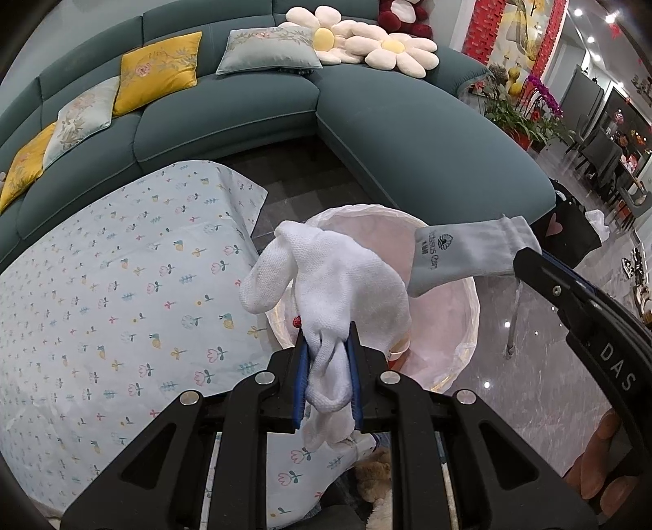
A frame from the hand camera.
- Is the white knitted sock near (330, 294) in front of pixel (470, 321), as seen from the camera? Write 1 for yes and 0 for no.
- 1
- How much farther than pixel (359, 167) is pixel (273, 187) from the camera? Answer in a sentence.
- I'd say 12.6 inches.
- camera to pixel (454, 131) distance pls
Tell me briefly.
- Around 24.8 inches.
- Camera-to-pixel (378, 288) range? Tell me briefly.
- Approximately 4.8 inches.
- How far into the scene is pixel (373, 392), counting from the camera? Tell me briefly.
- Maybe 2.9 inches.
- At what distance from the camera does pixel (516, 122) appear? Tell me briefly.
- 43.6 inches or so.
